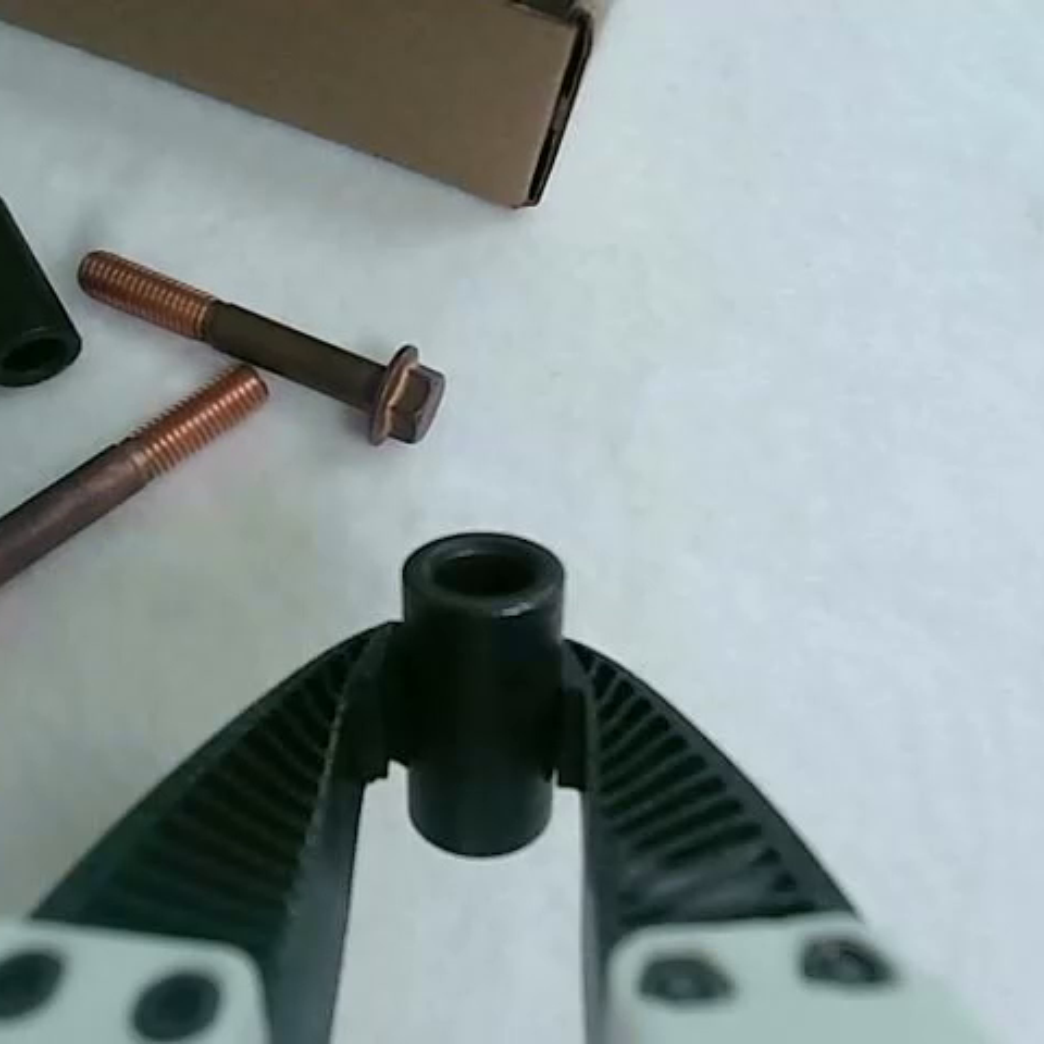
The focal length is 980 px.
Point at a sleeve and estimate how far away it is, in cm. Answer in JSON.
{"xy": [477, 699], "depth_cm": 12.1}
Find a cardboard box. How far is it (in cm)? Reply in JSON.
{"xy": [340, 77], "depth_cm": 19.1}
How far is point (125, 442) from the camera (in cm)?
18.3
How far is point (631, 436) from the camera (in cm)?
20.8
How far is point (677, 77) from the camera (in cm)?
24.2
